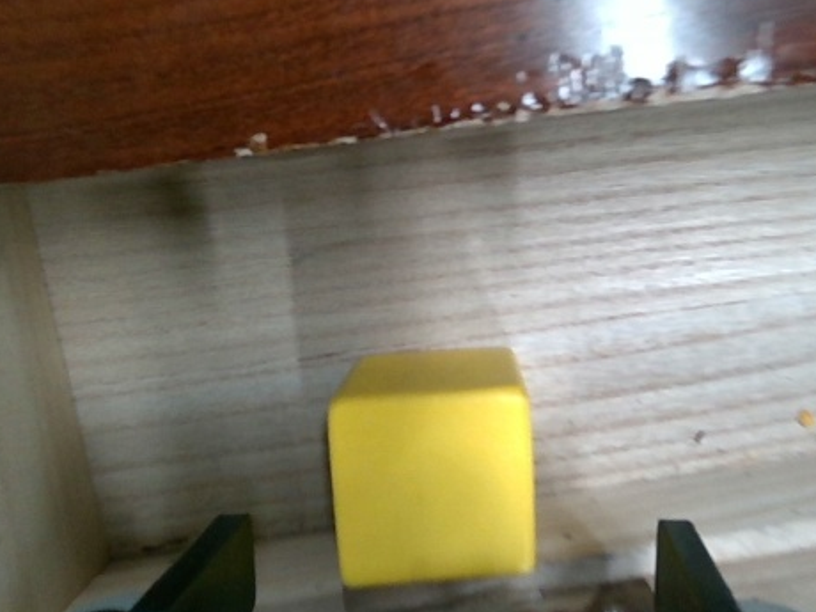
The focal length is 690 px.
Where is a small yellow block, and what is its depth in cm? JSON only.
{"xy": [431, 467], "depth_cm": 16.9}
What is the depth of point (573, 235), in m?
0.207
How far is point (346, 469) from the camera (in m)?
0.168
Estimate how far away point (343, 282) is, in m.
0.204
